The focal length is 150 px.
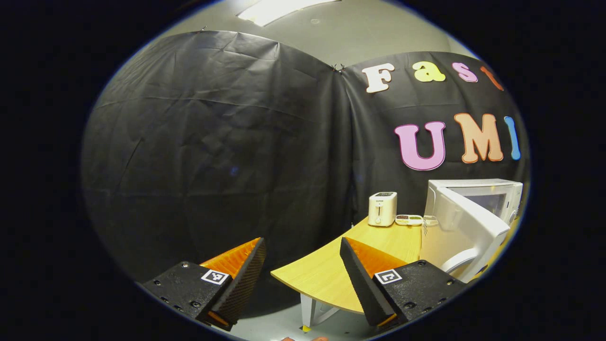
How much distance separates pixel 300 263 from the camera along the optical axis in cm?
35.1

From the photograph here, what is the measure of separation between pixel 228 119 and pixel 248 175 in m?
0.23

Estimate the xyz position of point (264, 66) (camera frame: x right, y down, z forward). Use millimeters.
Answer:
(-183, -576, 538)

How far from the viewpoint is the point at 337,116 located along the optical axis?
0.87 meters

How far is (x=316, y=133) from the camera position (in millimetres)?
710

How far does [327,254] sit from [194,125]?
1.992ft

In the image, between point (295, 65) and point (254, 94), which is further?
point (295, 65)

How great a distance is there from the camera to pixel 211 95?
0.39 meters

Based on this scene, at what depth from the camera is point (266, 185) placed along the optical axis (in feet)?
1.69

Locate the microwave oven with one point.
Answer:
[474, 213]

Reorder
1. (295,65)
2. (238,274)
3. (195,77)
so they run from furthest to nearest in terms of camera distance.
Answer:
(295,65)
(195,77)
(238,274)

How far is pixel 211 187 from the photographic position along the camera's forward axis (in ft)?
1.27

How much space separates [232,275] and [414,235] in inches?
24.66

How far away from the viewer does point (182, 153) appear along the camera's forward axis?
1.080ft

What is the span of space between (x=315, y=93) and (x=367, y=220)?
33.16 inches

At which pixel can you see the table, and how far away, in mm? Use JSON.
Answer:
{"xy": [326, 274], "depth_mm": 292}

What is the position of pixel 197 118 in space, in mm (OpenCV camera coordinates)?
(-326, -191, 359)

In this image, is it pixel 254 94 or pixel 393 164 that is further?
pixel 393 164

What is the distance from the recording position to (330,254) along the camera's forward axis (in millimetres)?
397
